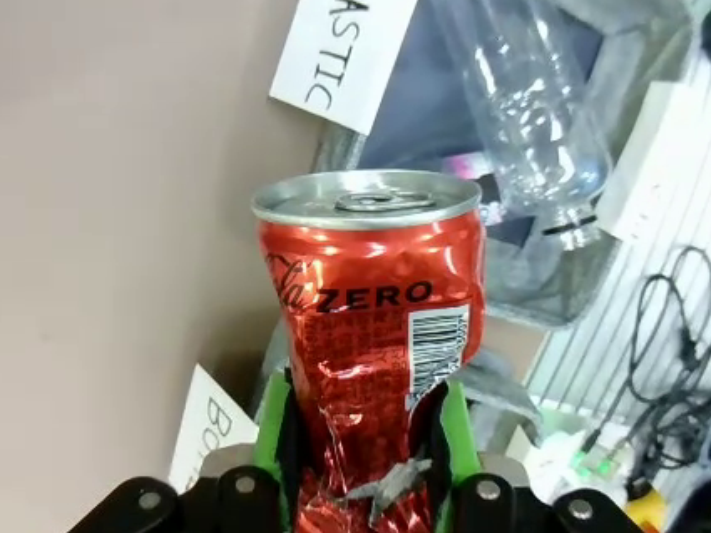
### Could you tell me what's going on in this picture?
A gripper with green and black fingers holds a crumpled red drink can, with a clear plastic bottle, a grey bin, paper labels and some black cables behind it.

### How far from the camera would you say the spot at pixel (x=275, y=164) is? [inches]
About 18.0 inches

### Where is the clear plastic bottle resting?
The clear bottle is in the grey bin, near the paper sign.

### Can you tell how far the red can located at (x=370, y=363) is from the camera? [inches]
About 4.9 inches

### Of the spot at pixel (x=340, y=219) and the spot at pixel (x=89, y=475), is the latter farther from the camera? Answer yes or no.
Yes

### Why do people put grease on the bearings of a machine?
Grease reduces friction and wear between the moving parts.

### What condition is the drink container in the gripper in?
Crumpled and torn

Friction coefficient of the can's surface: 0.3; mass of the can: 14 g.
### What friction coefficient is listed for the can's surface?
0.3

